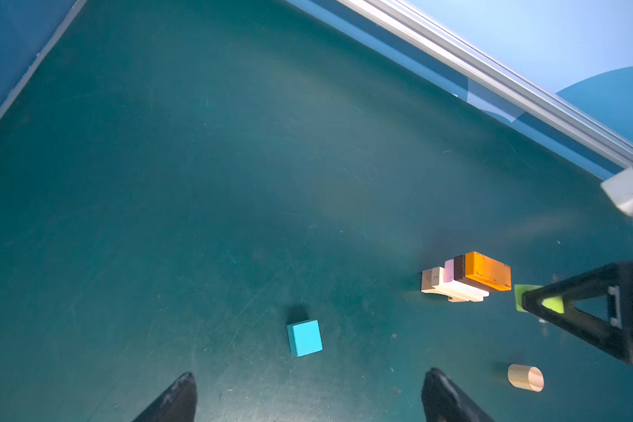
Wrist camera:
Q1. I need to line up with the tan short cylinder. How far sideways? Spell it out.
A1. right three hundred nine millimetres

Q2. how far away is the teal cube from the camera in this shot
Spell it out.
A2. two hundred seventy-three millimetres

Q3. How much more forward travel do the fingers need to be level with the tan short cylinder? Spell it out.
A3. one hundred seventy-three millimetres

